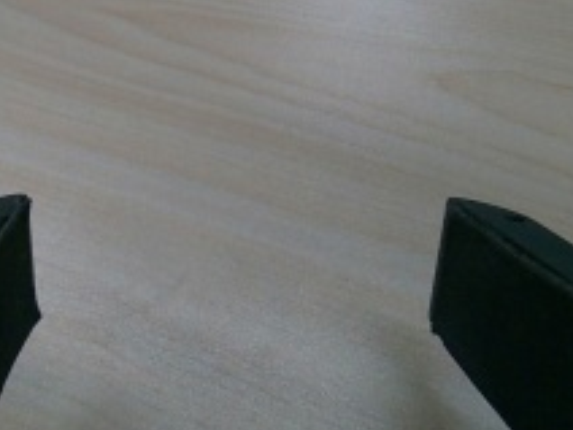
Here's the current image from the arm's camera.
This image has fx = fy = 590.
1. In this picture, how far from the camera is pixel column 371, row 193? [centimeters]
14.3 centimetres
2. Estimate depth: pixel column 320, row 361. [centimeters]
12.1 centimetres
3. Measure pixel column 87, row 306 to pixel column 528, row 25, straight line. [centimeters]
14.1 centimetres
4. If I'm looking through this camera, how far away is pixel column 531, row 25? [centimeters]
17.5 centimetres
